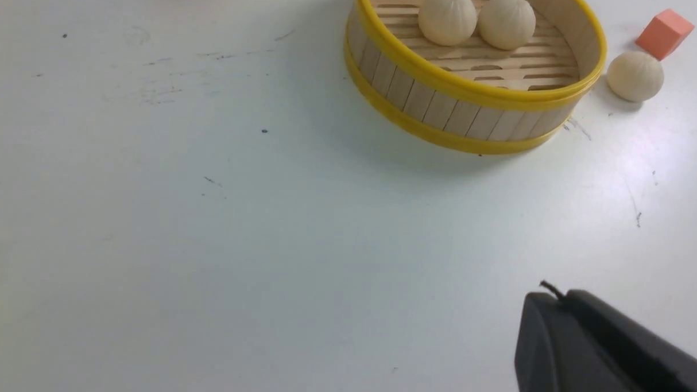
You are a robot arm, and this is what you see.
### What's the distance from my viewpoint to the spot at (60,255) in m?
0.31 meters.

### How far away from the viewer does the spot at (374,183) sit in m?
0.39 meters.

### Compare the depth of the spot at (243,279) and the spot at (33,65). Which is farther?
The spot at (33,65).

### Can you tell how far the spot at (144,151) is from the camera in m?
0.37 meters.

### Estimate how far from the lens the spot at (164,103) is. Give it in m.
0.40 meters.

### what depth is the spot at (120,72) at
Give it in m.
0.41 meters.

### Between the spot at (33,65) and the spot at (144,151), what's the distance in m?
0.12 meters.

